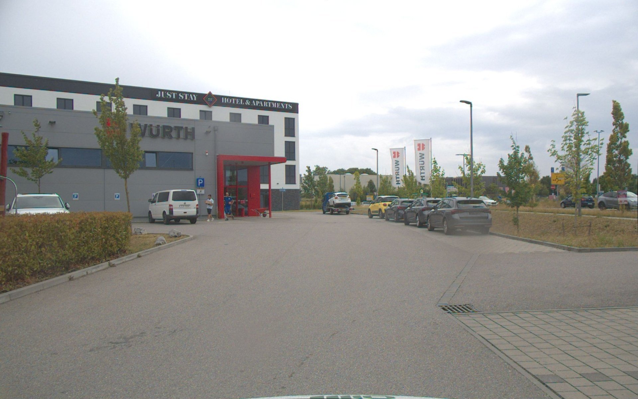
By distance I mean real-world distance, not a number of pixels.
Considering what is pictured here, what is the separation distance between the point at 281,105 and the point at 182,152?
128 feet

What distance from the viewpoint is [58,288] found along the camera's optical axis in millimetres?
9225

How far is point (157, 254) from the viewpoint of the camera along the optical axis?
1469 cm

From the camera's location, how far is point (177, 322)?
6.59 metres

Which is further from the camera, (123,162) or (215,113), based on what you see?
(215,113)

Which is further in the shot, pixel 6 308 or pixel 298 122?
pixel 298 122

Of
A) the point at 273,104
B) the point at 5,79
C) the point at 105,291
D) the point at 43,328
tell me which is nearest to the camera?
the point at 43,328

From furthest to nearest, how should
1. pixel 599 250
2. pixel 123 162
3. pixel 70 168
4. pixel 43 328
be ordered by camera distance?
pixel 70 168, pixel 123 162, pixel 599 250, pixel 43 328

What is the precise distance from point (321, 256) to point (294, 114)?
209 feet

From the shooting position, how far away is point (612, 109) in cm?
3566

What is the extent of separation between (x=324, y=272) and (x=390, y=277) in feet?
5.13

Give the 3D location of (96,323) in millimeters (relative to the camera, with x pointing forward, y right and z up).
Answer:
(6639, -2822, -1495)

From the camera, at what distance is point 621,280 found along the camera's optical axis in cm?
929

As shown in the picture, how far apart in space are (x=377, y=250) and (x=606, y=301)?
8112mm

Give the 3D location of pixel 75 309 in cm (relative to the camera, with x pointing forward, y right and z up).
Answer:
(741, -344, -148)

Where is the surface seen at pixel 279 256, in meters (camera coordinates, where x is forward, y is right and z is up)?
(14.21, -1.19, -1.51)

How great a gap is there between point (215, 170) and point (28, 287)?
99.0 ft

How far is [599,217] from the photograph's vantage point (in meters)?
29.5

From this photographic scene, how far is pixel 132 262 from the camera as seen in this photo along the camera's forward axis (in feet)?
42.3

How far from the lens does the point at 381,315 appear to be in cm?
700

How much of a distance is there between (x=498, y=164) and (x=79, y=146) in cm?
2573

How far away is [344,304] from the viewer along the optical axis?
7702 mm

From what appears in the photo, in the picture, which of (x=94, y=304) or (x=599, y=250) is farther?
(x=599, y=250)
